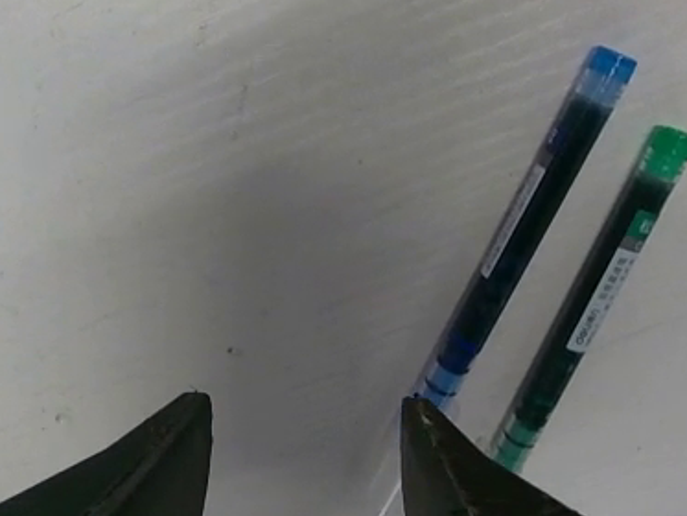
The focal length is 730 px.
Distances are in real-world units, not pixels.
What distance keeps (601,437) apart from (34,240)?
0.168 metres

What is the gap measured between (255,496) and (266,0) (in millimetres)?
140

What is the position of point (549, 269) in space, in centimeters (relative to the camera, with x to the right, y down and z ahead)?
(5.3, 0.3, 18.7)

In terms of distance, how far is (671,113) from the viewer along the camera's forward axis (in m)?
0.172

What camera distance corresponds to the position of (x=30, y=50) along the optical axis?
0.515 feet

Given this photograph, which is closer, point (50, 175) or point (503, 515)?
point (503, 515)

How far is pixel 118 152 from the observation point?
16.7 cm

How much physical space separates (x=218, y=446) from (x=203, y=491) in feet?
0.214

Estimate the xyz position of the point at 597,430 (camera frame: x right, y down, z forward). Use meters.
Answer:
(0.076, 0.051, 0.212)

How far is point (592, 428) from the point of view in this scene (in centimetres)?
21.2

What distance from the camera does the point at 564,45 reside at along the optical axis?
0.163 meters

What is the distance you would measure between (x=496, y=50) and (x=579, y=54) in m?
0.019

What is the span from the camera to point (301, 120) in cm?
16.7

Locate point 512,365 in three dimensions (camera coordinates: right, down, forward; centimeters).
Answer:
(4.7, 3.0, 19.9)

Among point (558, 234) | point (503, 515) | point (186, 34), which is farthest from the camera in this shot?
point (558, 234)

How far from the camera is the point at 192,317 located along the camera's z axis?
0.187 m

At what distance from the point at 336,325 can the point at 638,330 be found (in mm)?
83

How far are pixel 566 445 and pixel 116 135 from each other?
0.501ft

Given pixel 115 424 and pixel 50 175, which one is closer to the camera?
pixel 50 175

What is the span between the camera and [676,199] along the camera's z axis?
181 mm

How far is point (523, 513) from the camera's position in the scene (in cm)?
8.3

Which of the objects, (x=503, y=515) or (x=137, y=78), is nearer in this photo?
(x=503, y=515)

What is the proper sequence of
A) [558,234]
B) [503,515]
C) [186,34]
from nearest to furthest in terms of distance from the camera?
[503,515] → [186,34] → [558,234]
